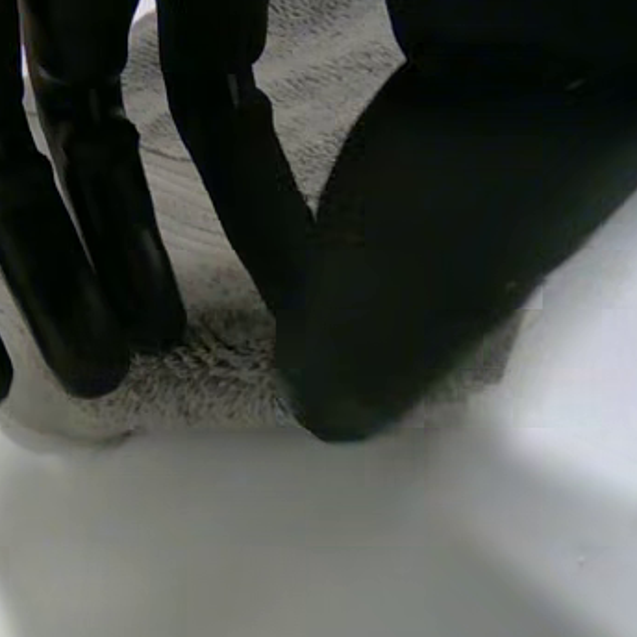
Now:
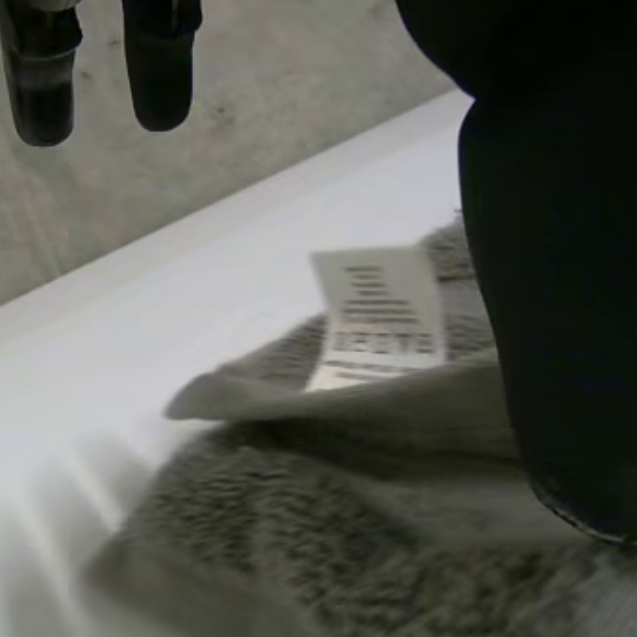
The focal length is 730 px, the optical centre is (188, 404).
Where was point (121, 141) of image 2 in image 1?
out of view
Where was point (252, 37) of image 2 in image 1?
out of view
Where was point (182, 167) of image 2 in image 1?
out of view
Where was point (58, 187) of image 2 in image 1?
out of view
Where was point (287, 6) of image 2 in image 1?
out of view
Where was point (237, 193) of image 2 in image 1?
out of view
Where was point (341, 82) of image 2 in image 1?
out of view
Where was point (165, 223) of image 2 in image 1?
out of view
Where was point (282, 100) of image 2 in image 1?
out of view
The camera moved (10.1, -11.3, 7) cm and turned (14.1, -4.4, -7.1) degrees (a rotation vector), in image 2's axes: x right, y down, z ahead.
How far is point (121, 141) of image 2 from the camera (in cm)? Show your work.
Same point in image 1: out of view, so can't triangulate
Depth ~ 64.5 cm
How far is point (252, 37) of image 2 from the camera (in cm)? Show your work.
Same point in image 1: out of view, so can't triangulate
Depth ~ 66.3 cm
